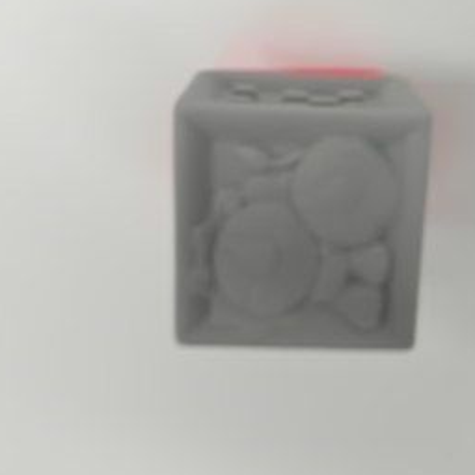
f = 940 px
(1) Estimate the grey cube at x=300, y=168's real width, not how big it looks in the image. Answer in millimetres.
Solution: Around 53 millimeters across.
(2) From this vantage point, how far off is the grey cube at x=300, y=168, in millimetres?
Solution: The depth is 202 millimeters.
